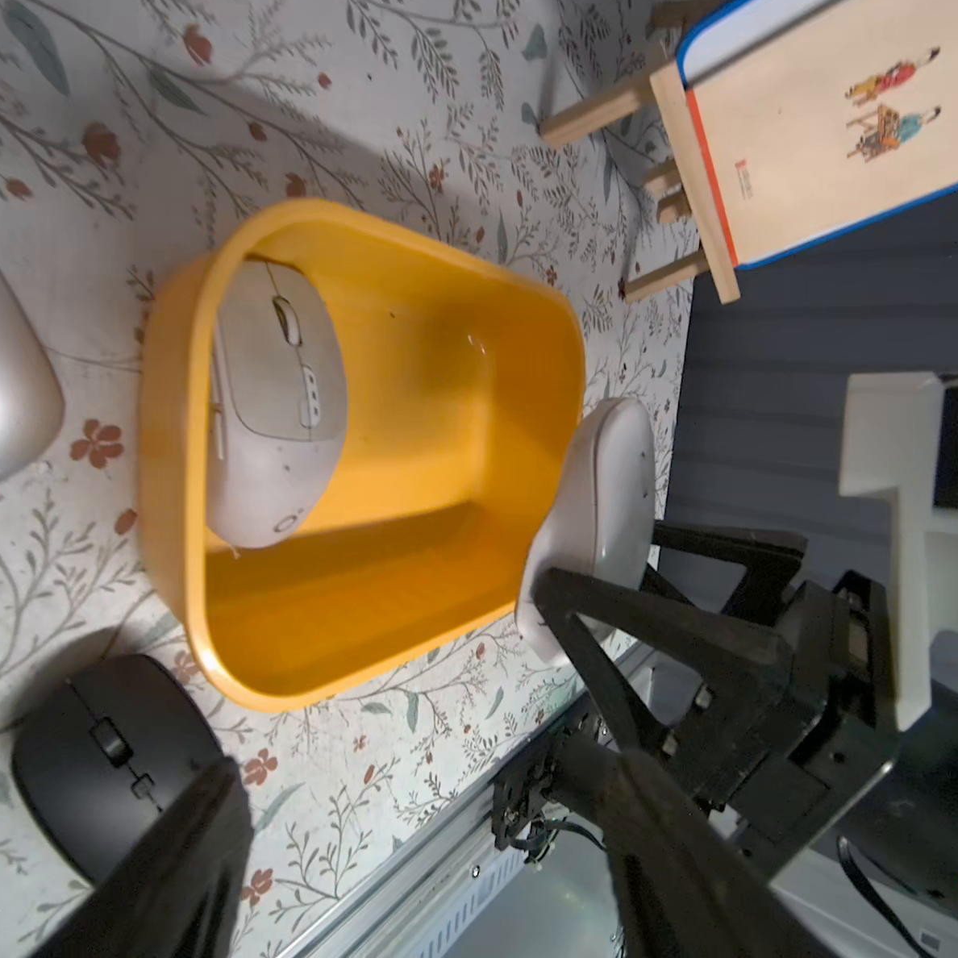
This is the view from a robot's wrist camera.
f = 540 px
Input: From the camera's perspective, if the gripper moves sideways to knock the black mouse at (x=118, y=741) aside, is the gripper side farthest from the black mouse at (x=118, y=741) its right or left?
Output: Right.
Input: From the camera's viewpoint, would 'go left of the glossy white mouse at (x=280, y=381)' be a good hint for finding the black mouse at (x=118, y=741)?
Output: Yes.
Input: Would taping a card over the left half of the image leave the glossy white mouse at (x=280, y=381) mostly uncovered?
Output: No.
